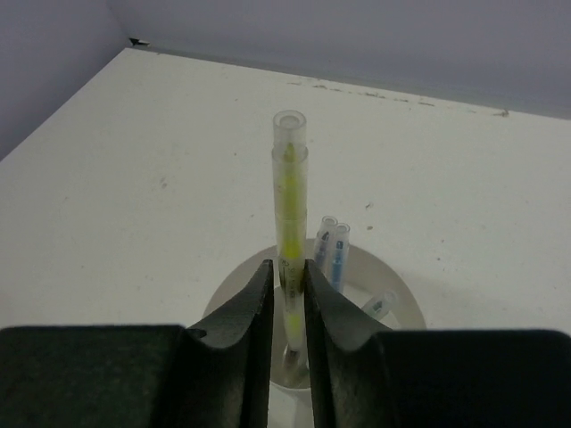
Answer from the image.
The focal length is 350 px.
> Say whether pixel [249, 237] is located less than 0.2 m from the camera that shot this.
No
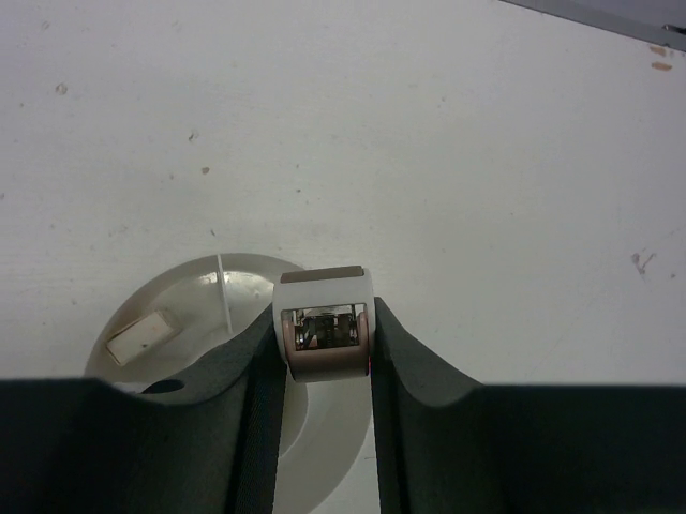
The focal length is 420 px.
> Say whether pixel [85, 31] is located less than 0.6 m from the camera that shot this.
Yes
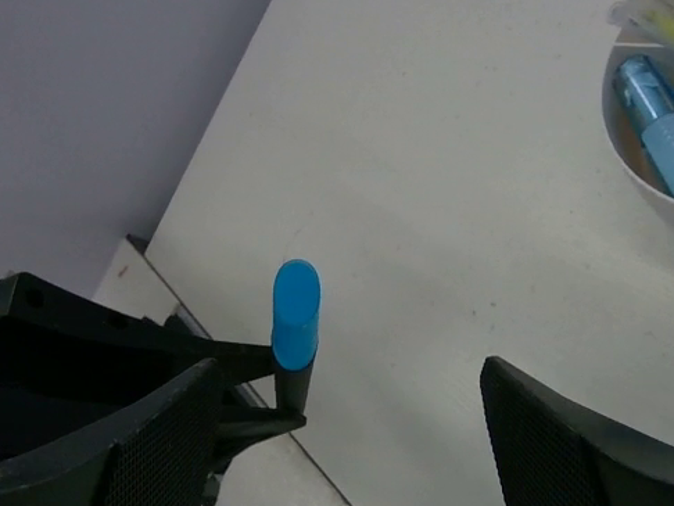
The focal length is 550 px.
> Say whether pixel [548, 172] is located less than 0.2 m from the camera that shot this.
No
